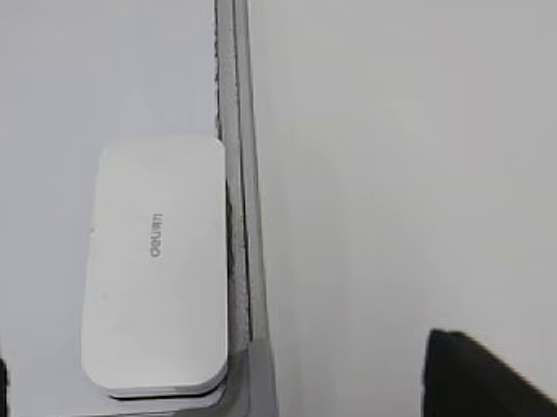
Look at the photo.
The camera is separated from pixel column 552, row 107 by 43.5 cm.
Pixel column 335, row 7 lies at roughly 48.6 cm from the camera.
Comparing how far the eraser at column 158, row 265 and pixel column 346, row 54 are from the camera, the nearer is the eraser at column 158, row 265.
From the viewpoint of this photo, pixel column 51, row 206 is 39.5 cm away.
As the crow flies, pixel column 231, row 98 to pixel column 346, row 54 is 7.7 cm.
